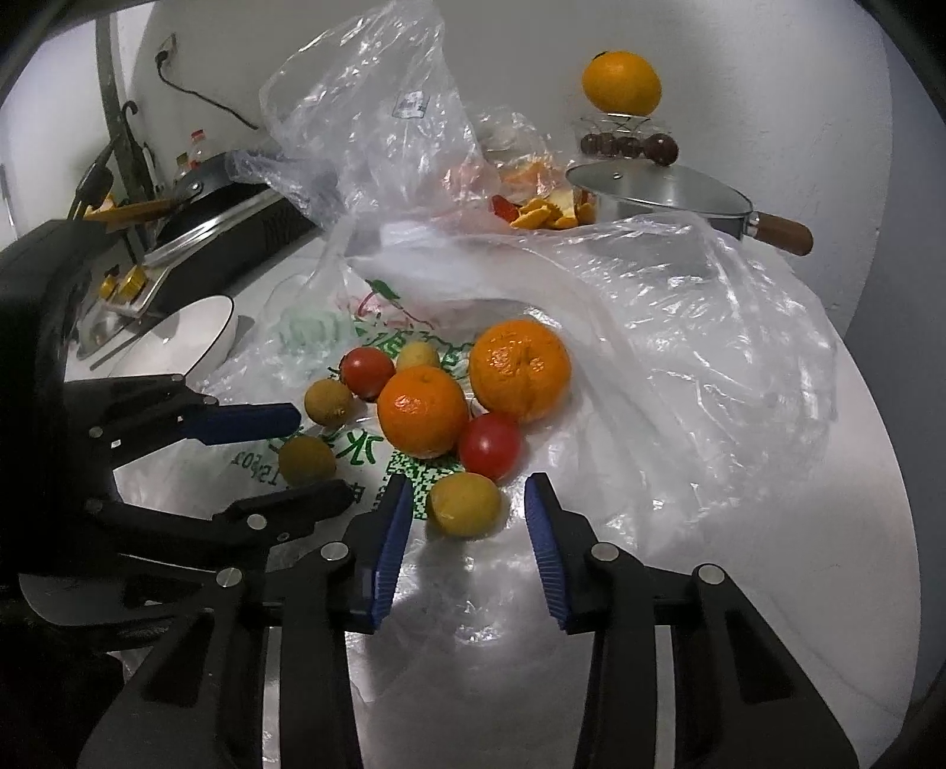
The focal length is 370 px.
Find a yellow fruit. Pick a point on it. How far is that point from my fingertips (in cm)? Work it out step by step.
Where the fingertips would meet: pixel (470, 487), depth ≈ 12.9 cm
Yellow fruit: pixel (465, 503), depth ≈ 12.2 cm
Forward = object depth - fingertip depth = 12.2 - 12.9 = -0.7 cm
Right of the fingertips ≈ -0.2 cm
Down from the fingertips ≈ 0.4 cm
Straight-line distance = √(forward² + right² + down²) = √((-0.7)² + (-0.2)² + 0.4²) = 0.8 cm
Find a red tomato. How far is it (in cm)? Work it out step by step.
Pixel: (491, 442)
Edge pixels: (462, 434), (519, 455)
Size in pixels = √((519 - 462)² + (455 - 434)²) = 61 px
Actual size ≈ 2.4 cm
Distance from the camera = focal length · actual size / size in pixels = 370 · 2.4 / 61 = 14.6 cm
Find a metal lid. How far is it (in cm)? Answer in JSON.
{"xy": [642, 183], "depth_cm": 22.9}
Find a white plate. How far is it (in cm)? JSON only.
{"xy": [192, 340], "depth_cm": 28.0}
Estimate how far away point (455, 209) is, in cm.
29.3
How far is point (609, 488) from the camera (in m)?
0.134
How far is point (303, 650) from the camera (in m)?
0.046
